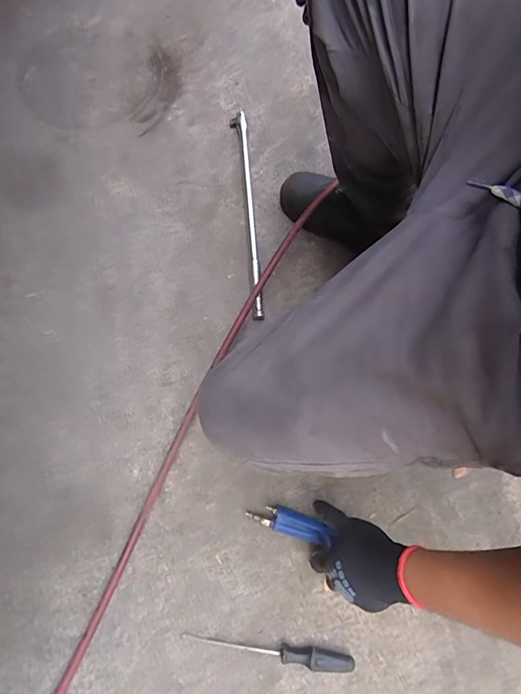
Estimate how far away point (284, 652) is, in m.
0.580
